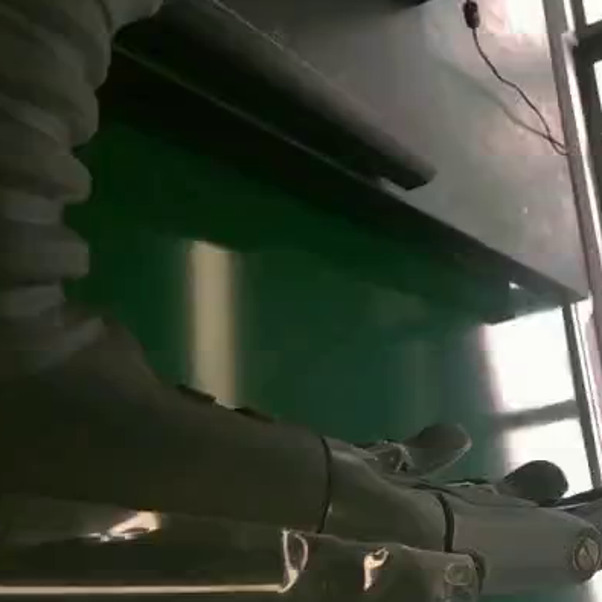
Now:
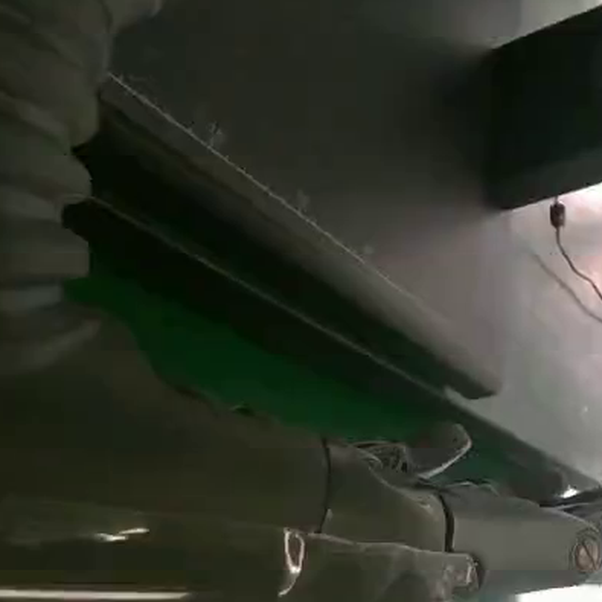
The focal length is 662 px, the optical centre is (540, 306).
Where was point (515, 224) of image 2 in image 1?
[430, 24]
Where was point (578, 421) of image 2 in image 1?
[520, 224]
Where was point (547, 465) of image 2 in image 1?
[494, 262]
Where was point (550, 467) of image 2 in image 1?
[497, 264]
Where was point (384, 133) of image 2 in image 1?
out of view
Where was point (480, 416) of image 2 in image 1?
[421, 209]
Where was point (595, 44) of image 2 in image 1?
out of view
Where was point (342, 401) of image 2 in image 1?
[281, 199]
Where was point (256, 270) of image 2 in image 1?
[163, 47]
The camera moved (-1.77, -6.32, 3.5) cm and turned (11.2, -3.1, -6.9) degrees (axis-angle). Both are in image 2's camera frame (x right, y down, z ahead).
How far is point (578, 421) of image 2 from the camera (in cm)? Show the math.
Same point in image 1: (520, 224)
Lens distortion: small
Corrected for the turn = (520, 224) rotated by (-11.2, 3.1, 6.9) degrees = (558, 354)
Disparity in y = 354 − 421 = -67 px
Pixels from centre = 354 − 306 = 48 px
Depth = (focal length × move down − pixels from centre × move ahead) / disparity = (662 × (-6.32) − 48 × 3.5) / (-67) = (-4183.84 − 168) / (-67) = -4351.84 / (-67) = 65.0 cm
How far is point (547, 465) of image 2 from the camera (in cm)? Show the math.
Same point in image 1: (494, 262)
Lens distortion: small
Corrected for the turn = (494, 262) rotated by (-11.2, 3.1, 6.9) degrees = (528, 389)
Disparity in y = 389 − 465 = -76 px
Pixels from centre = 389 − 306 = 83 px
Depth = (focal length × move down − pixels from centre × move ahead) / disparity = (662 × (-6.32) − 83 × 3.5) / (-76) = (-4183.84 − 290.5) / (-76) = -4474.34 / (-76) = 58.9 cm
